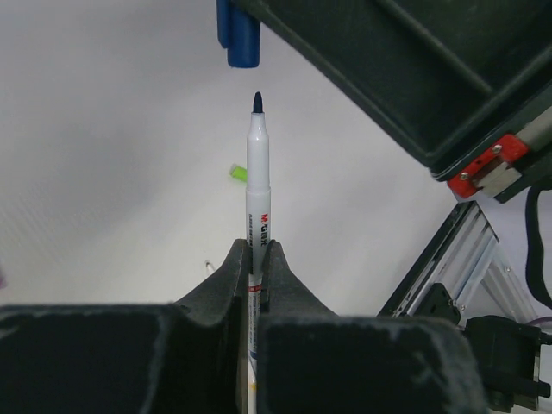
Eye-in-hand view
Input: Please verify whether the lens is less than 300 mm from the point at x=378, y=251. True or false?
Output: False.
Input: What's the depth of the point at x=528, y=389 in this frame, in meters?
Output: Approx. 0.314 m.
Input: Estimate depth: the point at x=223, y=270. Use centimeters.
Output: Approx. 10.8 cm.
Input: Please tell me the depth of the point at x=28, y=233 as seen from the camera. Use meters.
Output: Approx. 0.260 m.
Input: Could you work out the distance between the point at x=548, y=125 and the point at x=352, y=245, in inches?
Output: Approx. 14.0 in.
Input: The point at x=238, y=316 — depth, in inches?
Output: Approx. 3.0 in.
